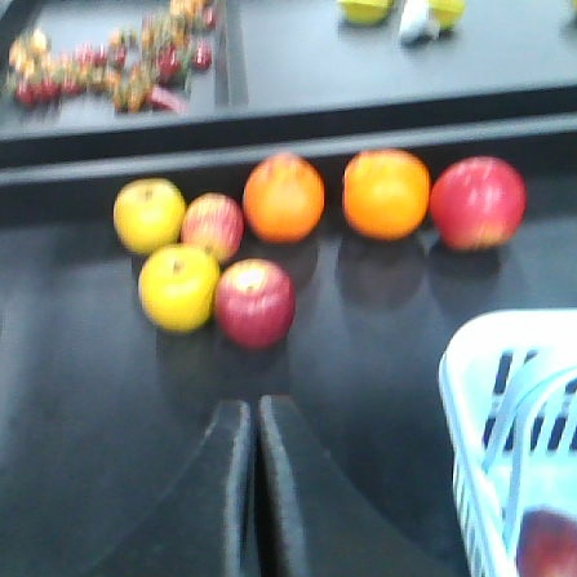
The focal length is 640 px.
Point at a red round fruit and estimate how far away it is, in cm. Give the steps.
Location: (479, 194)
Opposite edges: (477, 156), (477, 248)
Size in the image = 248 − 156 = 92 px
Real size ≈ 9.6 cm
Distance = focal length × real size ÷ size in the image = 640 × 9.6 ÷ 92 = 66.8 cm
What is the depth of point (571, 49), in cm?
102.5
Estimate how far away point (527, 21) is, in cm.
111.6
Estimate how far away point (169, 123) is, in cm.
82.4
